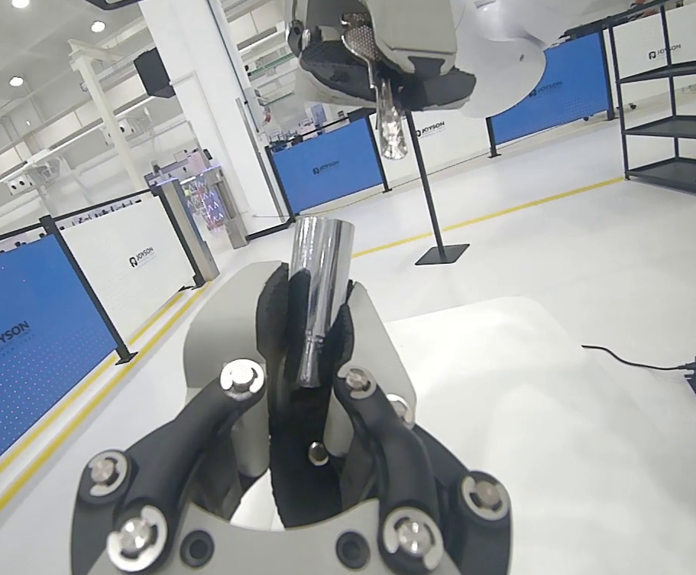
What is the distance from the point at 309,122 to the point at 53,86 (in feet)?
12.981

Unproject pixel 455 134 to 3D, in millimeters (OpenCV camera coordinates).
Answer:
(1388, -1984, 5051)

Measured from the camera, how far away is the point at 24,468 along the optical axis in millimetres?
1619

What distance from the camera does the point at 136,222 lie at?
3.062m

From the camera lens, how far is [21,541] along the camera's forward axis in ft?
3.826

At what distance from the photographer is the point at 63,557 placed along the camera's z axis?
3.542 feet

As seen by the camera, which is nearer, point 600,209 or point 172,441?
point 172,441

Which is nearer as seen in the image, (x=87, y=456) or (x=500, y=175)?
(x=87, y=456)

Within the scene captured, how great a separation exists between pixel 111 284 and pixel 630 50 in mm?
6007

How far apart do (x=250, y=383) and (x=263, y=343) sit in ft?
0.051

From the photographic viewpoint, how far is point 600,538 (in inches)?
11.72

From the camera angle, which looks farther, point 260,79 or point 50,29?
point 260,79

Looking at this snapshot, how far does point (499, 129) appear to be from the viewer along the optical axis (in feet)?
16.464

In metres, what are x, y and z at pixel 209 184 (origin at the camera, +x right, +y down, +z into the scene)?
(-1.851, -1.396, 4.716)

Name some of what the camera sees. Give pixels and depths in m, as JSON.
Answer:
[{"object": "lock", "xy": [317, 281], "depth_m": 0.107}]

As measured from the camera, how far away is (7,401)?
65.09 inches

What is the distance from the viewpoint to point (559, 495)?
0.339m

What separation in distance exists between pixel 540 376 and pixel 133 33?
21.811 feet
